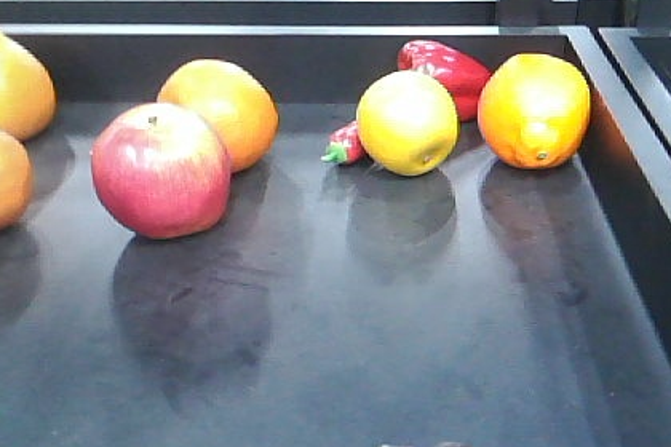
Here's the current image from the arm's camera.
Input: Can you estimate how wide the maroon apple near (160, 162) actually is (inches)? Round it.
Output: 4 inches
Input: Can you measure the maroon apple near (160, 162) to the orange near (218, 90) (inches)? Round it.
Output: Somewhere around 5 inches.
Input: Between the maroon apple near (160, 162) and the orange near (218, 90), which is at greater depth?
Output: The orange is more distant.
